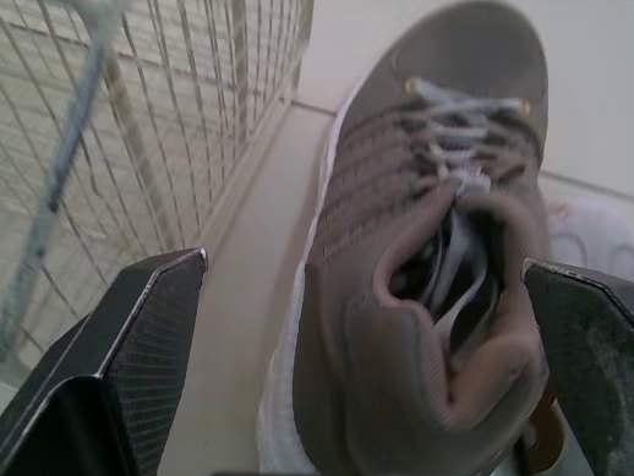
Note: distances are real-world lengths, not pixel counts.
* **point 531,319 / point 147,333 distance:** 7.8 centimeters.
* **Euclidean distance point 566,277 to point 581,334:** 1.1 centimeters.
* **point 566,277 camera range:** 8.5 centimeters.
